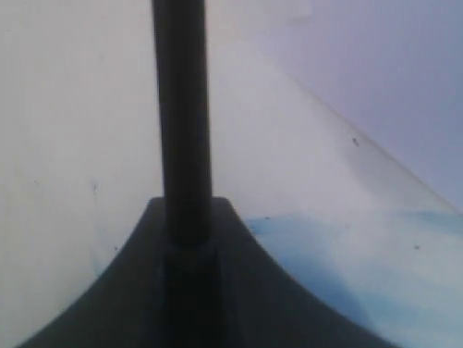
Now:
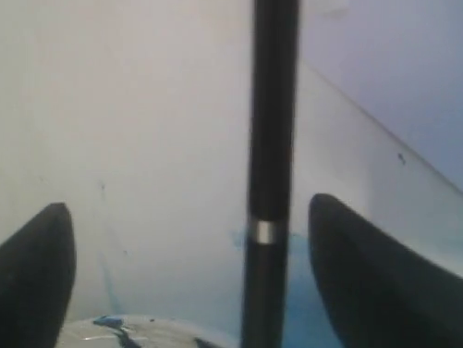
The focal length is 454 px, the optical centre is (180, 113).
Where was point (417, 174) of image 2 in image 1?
[369, 156]
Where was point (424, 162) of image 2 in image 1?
[374, 145]
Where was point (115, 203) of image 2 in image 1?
[106, 201]
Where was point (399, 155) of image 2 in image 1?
[354, 140]
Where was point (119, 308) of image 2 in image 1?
hidden
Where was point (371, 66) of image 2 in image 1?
[328, 63]
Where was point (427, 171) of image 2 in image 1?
[377, 153]
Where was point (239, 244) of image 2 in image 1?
hidden
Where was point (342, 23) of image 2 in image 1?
[304, 27]
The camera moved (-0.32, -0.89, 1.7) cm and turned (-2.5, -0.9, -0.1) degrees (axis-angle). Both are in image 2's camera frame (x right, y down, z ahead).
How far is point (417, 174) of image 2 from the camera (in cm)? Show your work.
Match in image 1: (369, 156)
Lens distortion: small
With the camera's turn undone = (369, 156) rotated by (2.5, 0.9, 0.1) degrees = (377, 137)
Shift in x = 377 - 417 = -40 px
Pixels from centre = 377 - 180 = 197 px
Depth = (focal length * move right - pixels from centre * move ahead) / shift = (454 * (-0.32) - 197 * 1.7) / (-40) = (-145.28 - 334.9) / (-40) = -480.18 / (-40) = 12.0 cm
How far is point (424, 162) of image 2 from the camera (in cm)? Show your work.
Match in image 1: (374, 145)
Lens distortion: small
With the camera's turn undone = (374, 145) rotated by (2.5, 0.9, 0.1) degrees = (382, 126)
Shift in x = 382 - 424 = -42 px
Pixels from centre = 382 - 180 = 202 px
Depth = (focal length * move right - pixels from centre * move ahead) / shift = (454 * (-0.32) - 202 * 1.7) / (-42) = (-145.28 - 343.4) / (-42) = -488.68 / (-42) = 11.6 cm
